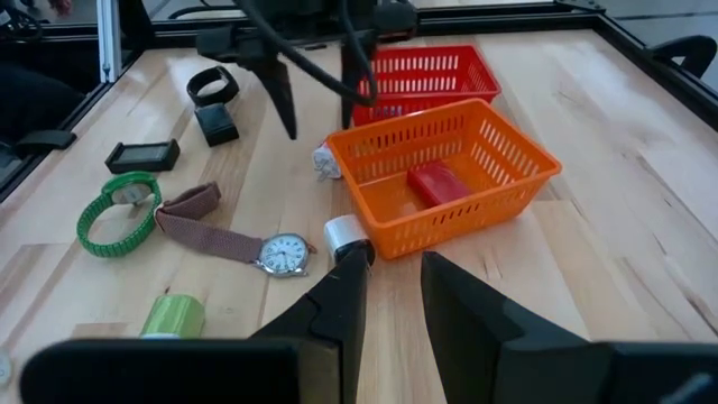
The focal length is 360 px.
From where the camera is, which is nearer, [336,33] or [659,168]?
[336,33]

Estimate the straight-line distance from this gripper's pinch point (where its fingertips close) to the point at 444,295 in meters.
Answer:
0.028

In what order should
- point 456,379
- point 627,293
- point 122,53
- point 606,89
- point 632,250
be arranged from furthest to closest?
point 122,53 > point 606,89 > point 632,250 > point 627,293 > point 456,379

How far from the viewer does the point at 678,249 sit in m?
0.283

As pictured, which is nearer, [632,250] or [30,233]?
[632,250]

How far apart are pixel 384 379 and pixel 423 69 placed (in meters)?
0.355

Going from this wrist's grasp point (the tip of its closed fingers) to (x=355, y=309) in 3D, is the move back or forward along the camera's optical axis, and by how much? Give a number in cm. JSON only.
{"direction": "back", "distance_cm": 3.6}

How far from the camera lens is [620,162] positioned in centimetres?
35.7

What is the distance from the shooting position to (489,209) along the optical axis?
0.911 feet

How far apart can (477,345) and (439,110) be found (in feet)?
0.949

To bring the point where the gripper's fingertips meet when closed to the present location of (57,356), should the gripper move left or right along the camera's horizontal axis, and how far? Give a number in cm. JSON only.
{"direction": "left", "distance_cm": 4.1}

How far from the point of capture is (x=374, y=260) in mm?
276

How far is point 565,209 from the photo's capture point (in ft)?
1.040

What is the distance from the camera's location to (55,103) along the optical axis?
0.601m

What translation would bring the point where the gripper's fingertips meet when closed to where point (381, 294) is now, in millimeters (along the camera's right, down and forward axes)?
(6, 47, 158)

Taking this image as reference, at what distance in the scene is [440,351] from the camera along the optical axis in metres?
0.087

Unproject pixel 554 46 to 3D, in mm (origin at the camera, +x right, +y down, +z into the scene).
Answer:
(292, -236, 544)

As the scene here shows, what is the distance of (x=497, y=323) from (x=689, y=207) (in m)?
0.361

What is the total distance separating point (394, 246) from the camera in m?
0.267

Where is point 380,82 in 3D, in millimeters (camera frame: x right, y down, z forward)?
(26, -149, 448)

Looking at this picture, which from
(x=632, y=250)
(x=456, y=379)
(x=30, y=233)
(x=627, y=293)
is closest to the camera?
(x=456, y=379)

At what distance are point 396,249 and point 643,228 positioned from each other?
0.688 ft

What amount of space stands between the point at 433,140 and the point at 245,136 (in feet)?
0.692

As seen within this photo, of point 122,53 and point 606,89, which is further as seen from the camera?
point 122,53

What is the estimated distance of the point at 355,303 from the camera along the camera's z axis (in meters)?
0.074

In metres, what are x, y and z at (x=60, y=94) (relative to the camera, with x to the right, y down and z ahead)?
(-0.508, -0.185, 0.612)

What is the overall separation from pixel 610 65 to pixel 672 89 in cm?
8.3
